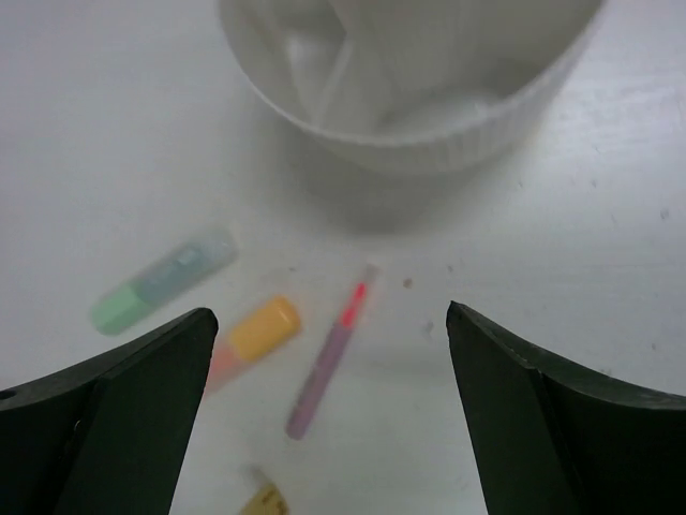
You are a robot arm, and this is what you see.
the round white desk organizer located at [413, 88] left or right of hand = right
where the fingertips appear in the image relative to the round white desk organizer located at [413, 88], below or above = below
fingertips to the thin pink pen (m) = 0.10
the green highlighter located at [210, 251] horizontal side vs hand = left
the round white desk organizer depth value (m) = 0.21
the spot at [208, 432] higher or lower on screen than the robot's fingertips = lower
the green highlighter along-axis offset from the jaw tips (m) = 0.09
